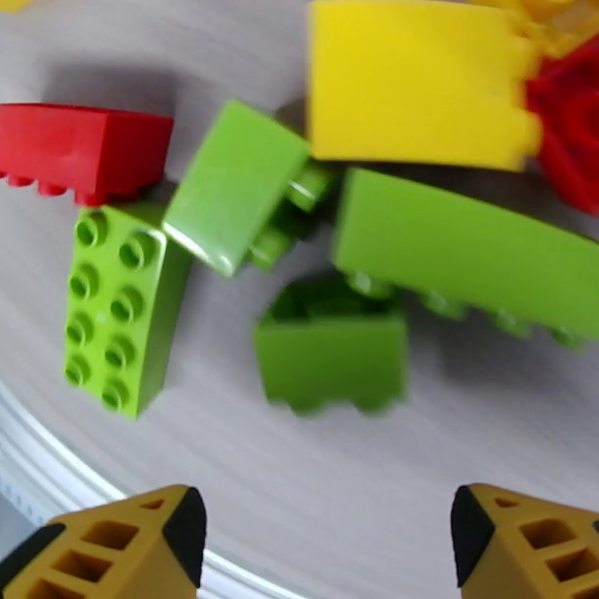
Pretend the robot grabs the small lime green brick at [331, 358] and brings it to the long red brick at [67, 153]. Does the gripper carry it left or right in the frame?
left

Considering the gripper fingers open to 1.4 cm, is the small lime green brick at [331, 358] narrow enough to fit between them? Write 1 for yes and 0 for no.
0

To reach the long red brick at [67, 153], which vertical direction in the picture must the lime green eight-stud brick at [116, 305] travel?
up

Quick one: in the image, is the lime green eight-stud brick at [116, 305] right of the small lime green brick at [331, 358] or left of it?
left

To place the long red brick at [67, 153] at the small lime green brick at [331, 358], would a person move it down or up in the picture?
down

